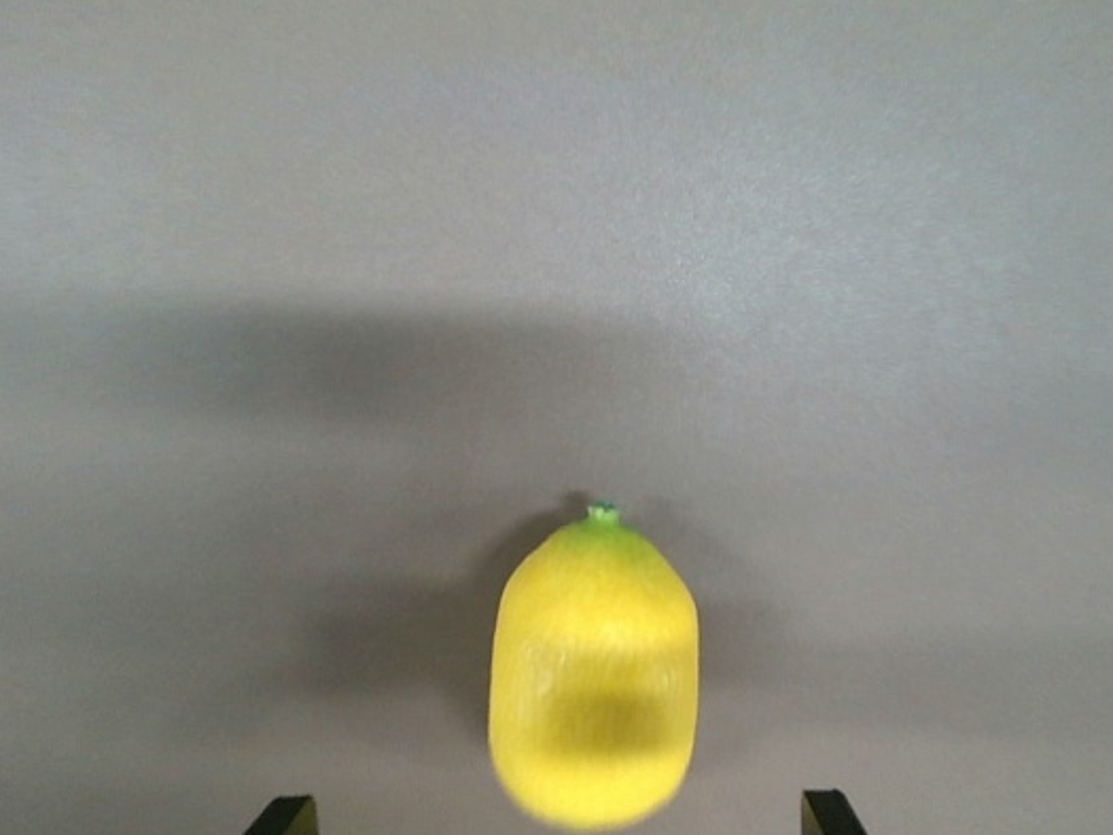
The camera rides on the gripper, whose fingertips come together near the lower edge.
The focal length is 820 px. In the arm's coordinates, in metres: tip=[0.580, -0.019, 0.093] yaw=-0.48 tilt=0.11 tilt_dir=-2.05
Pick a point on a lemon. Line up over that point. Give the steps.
Lemon: at (594, 700)
Going straight down, the gripper lands at: (570, 702)
Gap right in the image ≈ 0.005 m
Gap up in the image ≈ 0.001 m
Image right, in the arm's axes = (cos(yaw), sin(yaw)) = (cos(-0.48), sin(-0.48)) = (0.887, -0.462)
Image up, in the arm's axes = (-sin(yaw), cos(yaw)) = (0.462, 0.887)
Move = gap right × image right + gap up × image up = 0.005 × (0.887, -0.462) + 0.001 × (0.462, 0.887) = (0.005, -0.001) m
New position = tip + move = (0.580, -0.019) + (0.005, -0.001) = (0.585, -0.020) m
Distance to move = √(0.005² + (-0.001)²) = 0.005 m
Lined up to begin with (within 0.02 m)? 0.005 < 0.02, so yes
